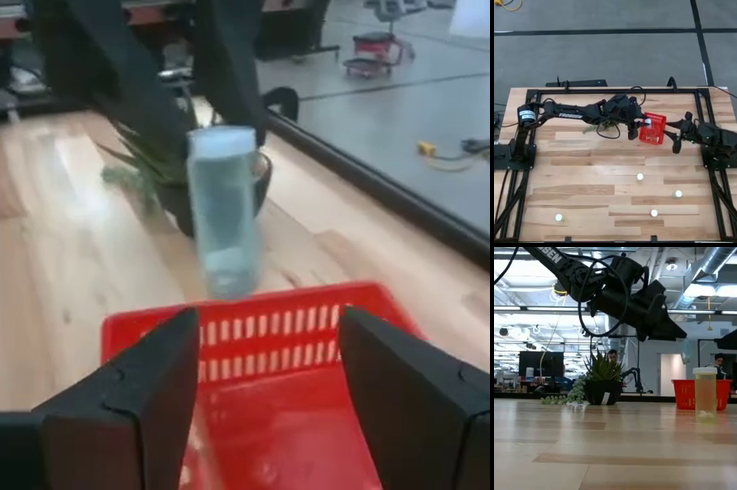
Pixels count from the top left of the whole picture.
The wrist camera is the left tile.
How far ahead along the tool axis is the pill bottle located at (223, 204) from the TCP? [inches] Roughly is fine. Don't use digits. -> two inches
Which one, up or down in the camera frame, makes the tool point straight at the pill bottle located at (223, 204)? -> up
